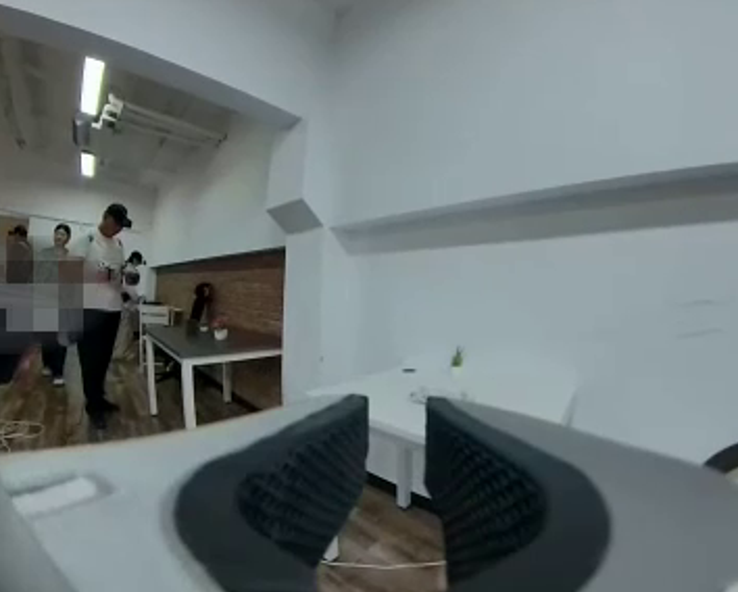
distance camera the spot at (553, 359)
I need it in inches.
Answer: It's about 43.7 inches away.
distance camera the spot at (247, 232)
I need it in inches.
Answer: It's about 104.6 inches away.
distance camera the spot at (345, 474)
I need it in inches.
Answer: It's about 3.7 inches away.
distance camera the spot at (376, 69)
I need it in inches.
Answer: It's about 60.6 inches away.
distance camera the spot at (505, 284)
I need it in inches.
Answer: It's about 48.9 inches away.
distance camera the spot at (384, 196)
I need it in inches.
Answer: It's about 58.4 inches away.
